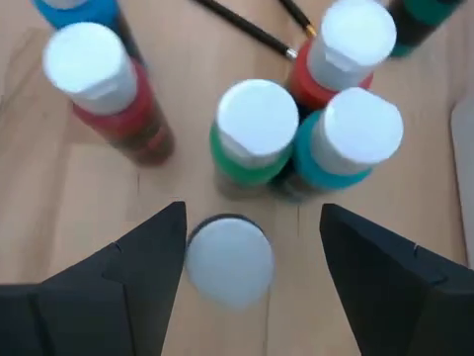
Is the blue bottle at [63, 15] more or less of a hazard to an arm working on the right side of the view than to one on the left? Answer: less
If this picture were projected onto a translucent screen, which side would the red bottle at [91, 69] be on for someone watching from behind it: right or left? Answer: right
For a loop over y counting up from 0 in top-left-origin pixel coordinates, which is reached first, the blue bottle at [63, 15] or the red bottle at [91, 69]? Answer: the blue bottle
